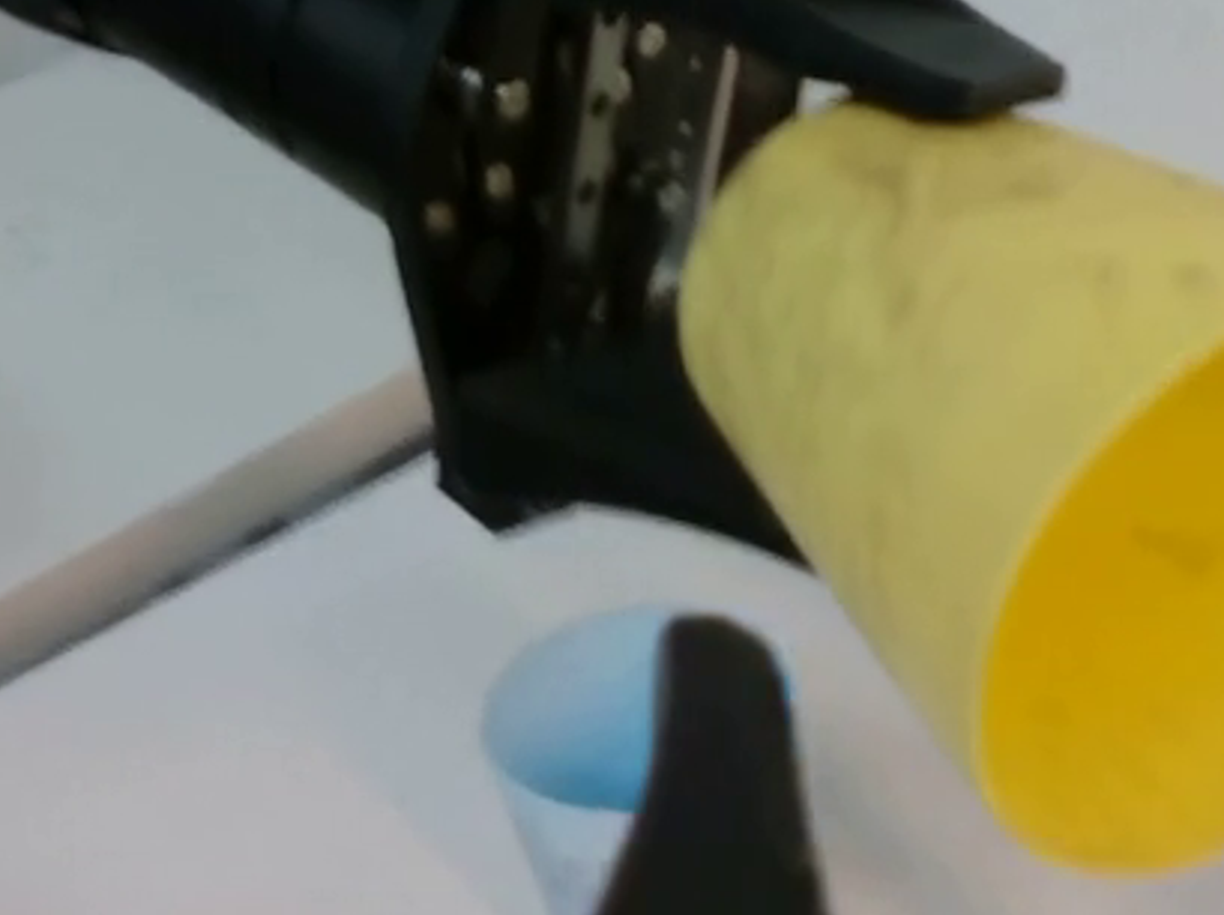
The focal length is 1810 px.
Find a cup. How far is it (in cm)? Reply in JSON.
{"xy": [1051, 432], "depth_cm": 17.6}
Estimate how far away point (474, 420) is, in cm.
29.1
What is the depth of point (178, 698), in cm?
61.6
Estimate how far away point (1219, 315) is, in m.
0.175
